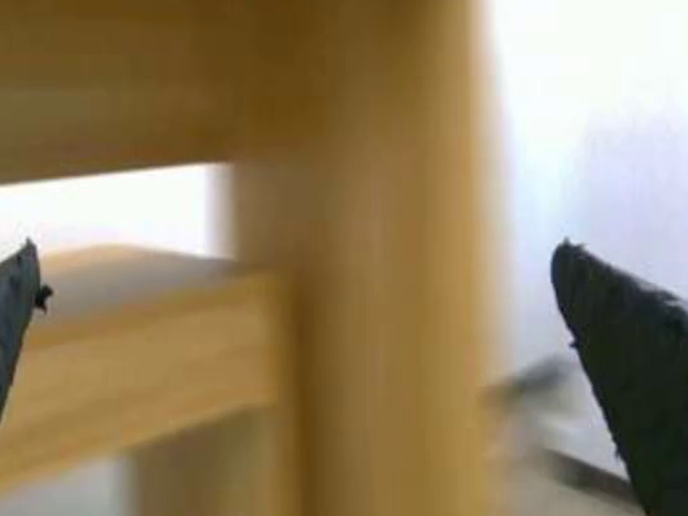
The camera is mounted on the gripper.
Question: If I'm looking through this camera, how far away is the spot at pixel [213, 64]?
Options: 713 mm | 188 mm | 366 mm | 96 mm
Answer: 713 mm

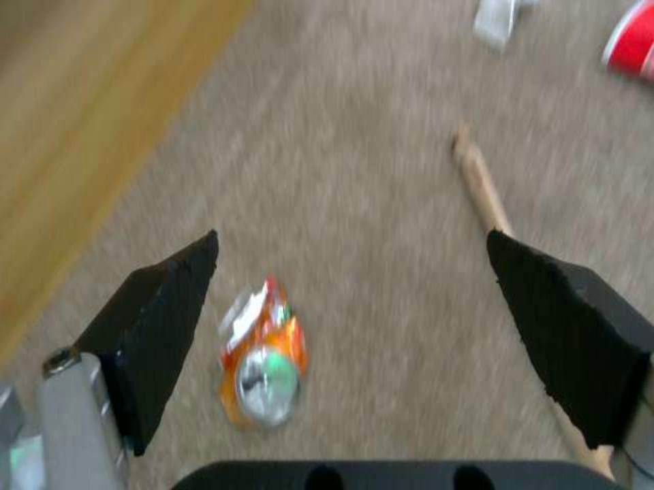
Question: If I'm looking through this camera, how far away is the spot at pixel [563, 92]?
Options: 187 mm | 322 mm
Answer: 322 mm

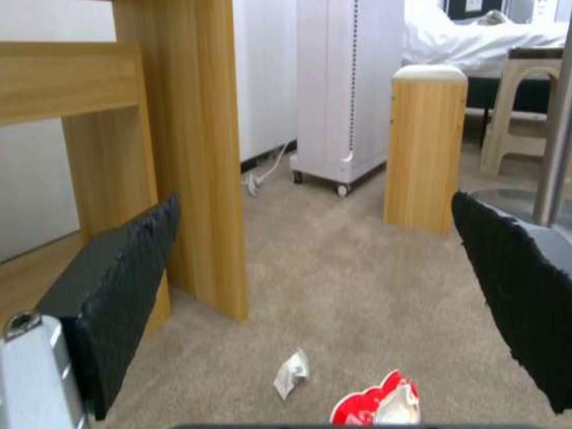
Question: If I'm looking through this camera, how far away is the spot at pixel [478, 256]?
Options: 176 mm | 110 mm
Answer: 110 mm

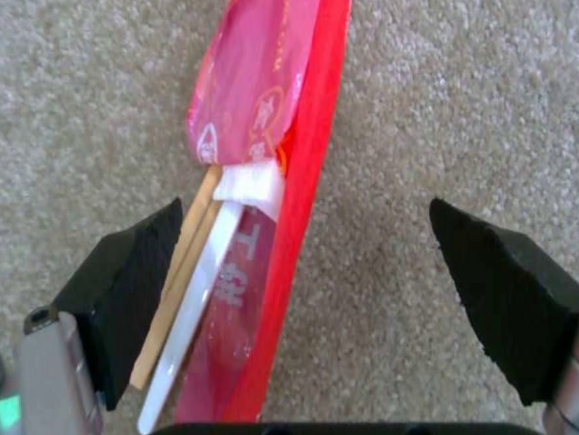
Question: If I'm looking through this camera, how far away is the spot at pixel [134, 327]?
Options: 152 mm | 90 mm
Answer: 90 mm

